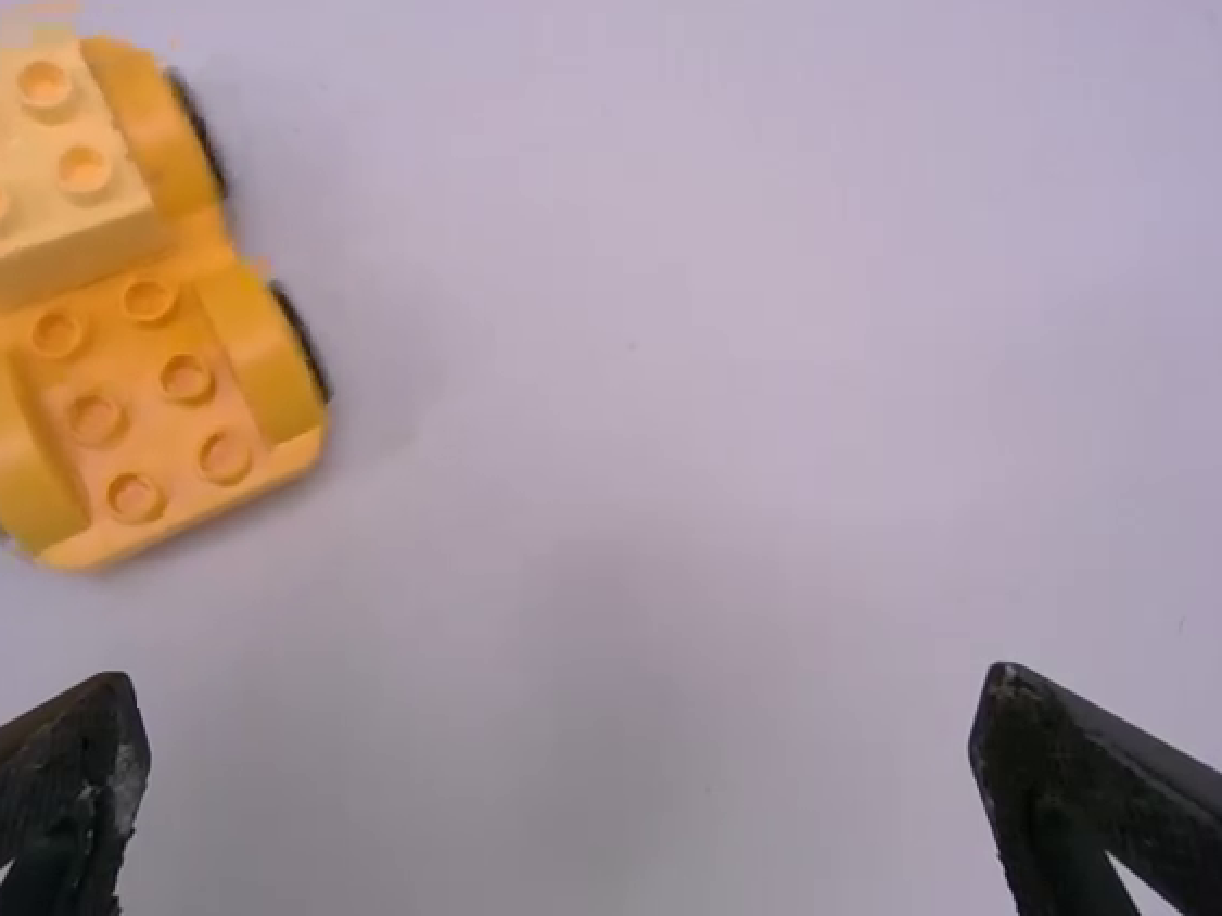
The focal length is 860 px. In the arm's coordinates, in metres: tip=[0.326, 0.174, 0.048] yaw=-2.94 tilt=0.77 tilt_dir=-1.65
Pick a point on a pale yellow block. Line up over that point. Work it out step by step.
Pale yellow block: pixel (22, 155)
Spot straight below the gripper: (455, 688)
Gap right in the image ≈ -0.080 m
Gap up in the image ≈ 0.085 m
Image right, in the arm's axes = (cos(yaw), sin(yaw)) = (cos(-2.94), sin(-2.94)) = (-0.980, -0.200)
Image up, in the arm's axes = (-sin(yaw), cos(yaw)) = (0.200, -0.980)
Move = gap right × image right + gap up × image up = -0.080 × (-0.980, -0.200) + 0.085 × (0.200, -0.980) = (0.095, -0.067) m
Target = tip + move = (0.326, 0.174) + (0.095, -0.067) = (0.421, 0.107) m
Distance to move = √(0.095² + (-0.067)²) = 0.116 m
Already lined up (within 0.02 m)? 0.116 ≥ 0.02, so no
